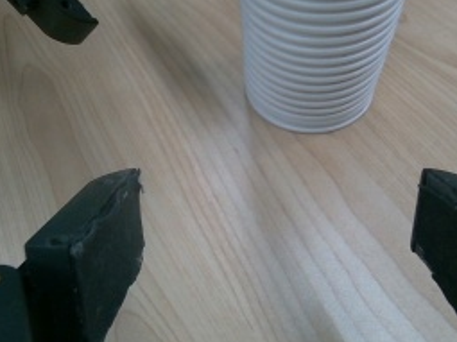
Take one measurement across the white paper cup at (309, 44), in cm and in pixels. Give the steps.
Physical size ≈ 6.5 cm
Edges: (244, 44), (389, 44)
Apparent size = 389 - 244 = 145 px
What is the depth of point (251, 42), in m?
0.178
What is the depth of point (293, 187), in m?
0.189
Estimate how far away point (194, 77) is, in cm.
23.1
